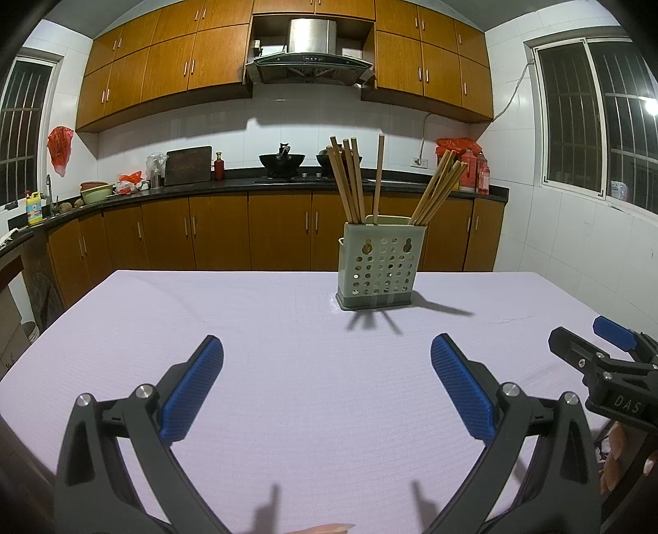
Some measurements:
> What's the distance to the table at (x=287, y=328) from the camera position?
36.0 cm
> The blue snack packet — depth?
No blue snack packet in view, so I can't say.
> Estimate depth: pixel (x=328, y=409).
22.9 cm
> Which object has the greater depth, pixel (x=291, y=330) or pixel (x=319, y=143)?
Pixel (x=319, y=143)
